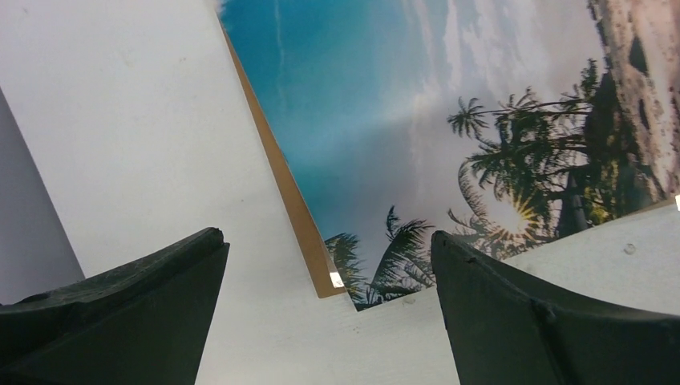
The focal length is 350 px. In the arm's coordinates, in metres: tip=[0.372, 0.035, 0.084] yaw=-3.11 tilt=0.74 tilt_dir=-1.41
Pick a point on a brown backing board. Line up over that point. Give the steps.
Brown backing board: at (310, 241)
Where the gripper would land: (344, 206)
Offset right in the picture ≈ -0.023 m
Offset up in the picture ≈ -0.023 m
Picture right, in the arm's axes = (cos(yaw), sin(yaw)) = (cos(-3.11), sin(-3.11)) = (-1.000, -0.032)
Picture up, in the arm's axes = (-sin(yaw), cos(yaw)) = (0.032, -1.000)
Move = offset right × picture right + offset up × picture up = -0.023 × (-1.000, -0.032) + (-0.023) × (0.032, -1.000) = (0.022, 0.024) m
Target = tip + move = (0.372, 0.035) + (0.022, 0.024) = (0.394, 0.059) m
Length of the move = √(0.022² + 0.024²) = 0.033 m
Lined up to begin with (within 0.02 m)? 0.033 ≥ 0.02, so no
